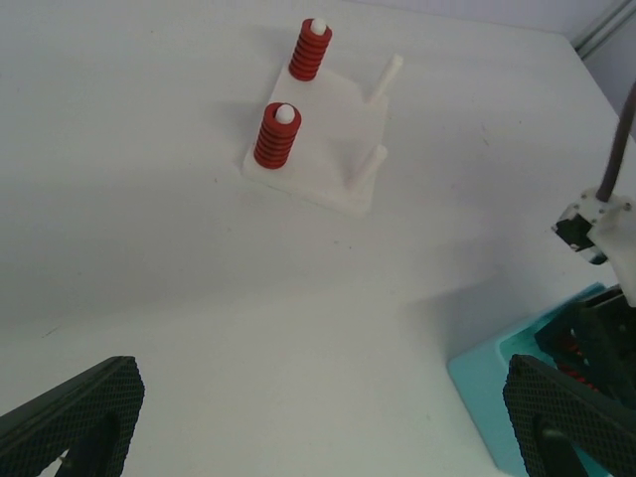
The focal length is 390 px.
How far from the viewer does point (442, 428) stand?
0.306 meters

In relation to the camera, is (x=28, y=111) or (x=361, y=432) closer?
(x=361, y=432)

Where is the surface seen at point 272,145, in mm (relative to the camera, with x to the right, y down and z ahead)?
(-35, -78, 311)

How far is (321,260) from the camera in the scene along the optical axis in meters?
0.334

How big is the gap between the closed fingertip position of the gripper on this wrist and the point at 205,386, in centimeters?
19.7

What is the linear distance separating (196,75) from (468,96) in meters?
0.338

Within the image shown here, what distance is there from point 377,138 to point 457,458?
295 mm

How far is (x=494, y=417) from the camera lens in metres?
0.291

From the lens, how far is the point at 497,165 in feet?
1.515

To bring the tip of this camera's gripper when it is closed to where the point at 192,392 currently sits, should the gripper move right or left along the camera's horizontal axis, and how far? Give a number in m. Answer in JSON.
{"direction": "left", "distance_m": 0.084}

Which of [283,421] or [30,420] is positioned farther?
[283,421]

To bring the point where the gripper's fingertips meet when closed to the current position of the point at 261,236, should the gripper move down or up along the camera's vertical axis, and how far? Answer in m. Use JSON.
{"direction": "up", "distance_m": 0.040}

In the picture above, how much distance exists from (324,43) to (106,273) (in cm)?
27.2

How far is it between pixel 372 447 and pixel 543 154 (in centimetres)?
42.7

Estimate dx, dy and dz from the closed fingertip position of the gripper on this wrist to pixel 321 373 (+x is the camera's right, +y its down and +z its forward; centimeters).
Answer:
(0.3, 6.4, 19.9)

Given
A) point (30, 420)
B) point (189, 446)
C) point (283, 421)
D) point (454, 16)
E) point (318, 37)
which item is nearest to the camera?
point (30, 420)

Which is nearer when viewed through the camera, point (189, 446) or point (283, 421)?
point (189, 446)

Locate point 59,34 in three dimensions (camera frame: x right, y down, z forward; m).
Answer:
(-0.230, -0.187, 0.345)

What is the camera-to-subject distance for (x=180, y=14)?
0.400 metres

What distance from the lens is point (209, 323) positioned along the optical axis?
0.929 ft

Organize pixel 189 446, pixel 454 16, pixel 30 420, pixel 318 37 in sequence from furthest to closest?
pixel 454 16, pixel 318 37, pixel 189 446, pixel 30 420

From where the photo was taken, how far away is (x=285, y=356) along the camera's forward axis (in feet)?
0.954

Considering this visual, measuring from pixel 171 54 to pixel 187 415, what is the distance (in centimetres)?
32.5

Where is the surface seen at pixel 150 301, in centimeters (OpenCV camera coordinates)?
(-11.8, 4.2, 27.6)

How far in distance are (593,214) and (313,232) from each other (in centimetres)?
20.4

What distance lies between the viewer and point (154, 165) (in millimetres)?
321

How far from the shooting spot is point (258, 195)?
0.341 m
